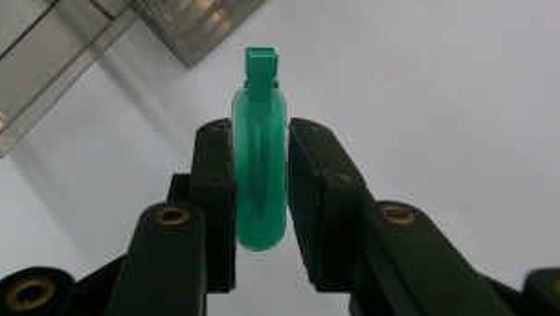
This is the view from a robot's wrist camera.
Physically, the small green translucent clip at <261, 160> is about 0.04 m in length.
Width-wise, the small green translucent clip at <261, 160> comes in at 0.01 m.
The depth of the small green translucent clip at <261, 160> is 0.09 m.
